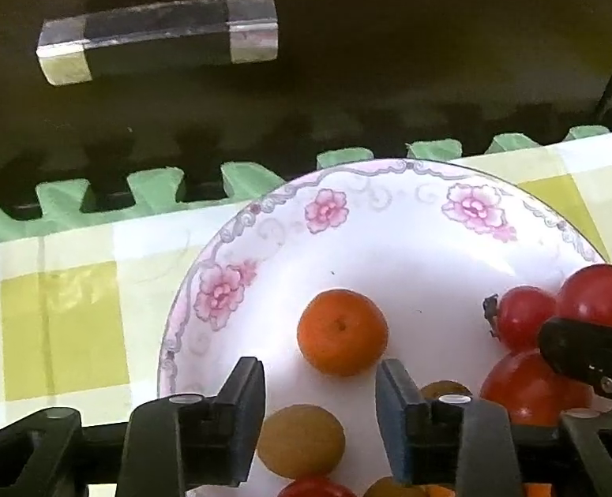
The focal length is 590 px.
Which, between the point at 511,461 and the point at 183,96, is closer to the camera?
the point at 511,461

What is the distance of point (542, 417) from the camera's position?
0.588 ft

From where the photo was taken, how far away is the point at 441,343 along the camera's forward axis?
23.1 cm

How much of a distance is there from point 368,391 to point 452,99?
14.5cm

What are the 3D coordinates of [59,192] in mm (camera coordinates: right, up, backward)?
(-118, 26, -266)

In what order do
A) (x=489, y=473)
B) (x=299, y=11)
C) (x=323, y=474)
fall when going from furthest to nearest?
(x=299, y=11), (x=323, y=474), (x=489, y=473)

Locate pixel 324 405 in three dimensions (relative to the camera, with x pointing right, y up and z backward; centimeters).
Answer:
(0.7, -5.9, -21.5)

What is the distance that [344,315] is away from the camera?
0.686 feet

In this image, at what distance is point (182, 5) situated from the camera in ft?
0.67

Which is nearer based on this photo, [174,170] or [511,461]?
[511,461]

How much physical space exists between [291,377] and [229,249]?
2.11 inches

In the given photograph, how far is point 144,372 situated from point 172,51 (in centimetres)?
12.4

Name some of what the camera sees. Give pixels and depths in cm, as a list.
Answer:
- red tomato (602,297): 16.1 cm
- taped handle (160,39): 19.9 cm
- brown fruit (302,440): 18.8 cm
- small orange (342,332): 20.7 cm

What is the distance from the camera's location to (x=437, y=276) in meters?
0.24

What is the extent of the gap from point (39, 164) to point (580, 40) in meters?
0.27

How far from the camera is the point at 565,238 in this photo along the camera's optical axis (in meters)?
0.23

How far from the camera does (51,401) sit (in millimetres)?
216

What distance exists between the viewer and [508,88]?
0.890 feet
